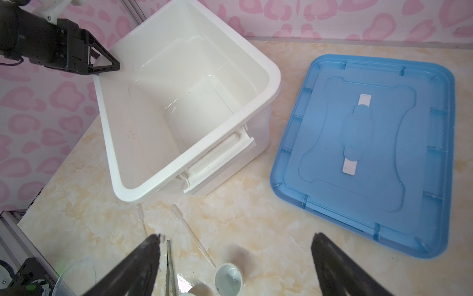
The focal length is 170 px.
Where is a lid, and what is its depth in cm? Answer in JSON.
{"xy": [363, 167], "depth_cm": 28.6}
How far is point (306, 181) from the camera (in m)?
0.300
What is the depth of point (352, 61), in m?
0.370
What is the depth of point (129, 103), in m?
0.335
